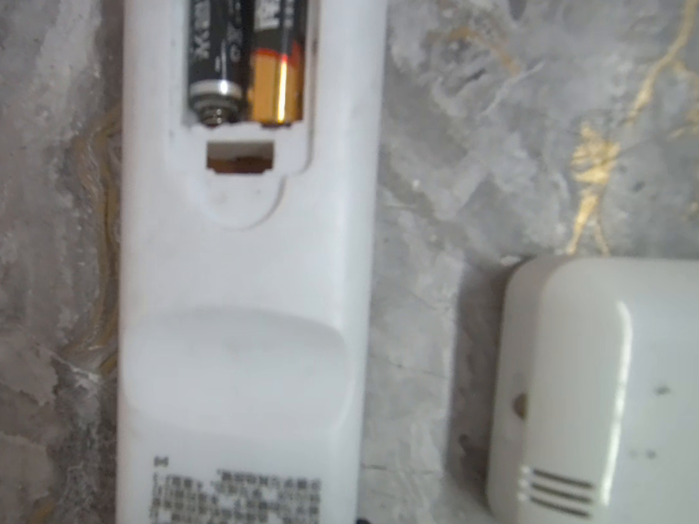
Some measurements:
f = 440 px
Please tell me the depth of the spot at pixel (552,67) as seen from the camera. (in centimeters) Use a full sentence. From the viewpoint of this photo, the spot at pixel (552,67) is 10.3 centimeters away.
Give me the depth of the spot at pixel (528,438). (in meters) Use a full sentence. The estimated depth of the spot at pixel (528,438) from the camera is 0.088 meters.
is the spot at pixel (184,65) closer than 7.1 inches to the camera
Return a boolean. true
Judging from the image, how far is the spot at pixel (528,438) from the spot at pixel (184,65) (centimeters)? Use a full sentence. The spot at pixel (528,438) and the spot at pixel (184,65) are 8.9 centimeters apart.
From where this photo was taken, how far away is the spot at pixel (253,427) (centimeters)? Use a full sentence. The spot at pixel (253,427) appears at a camera distance of 7.6 centimeters.
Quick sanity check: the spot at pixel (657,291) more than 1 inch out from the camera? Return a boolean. true
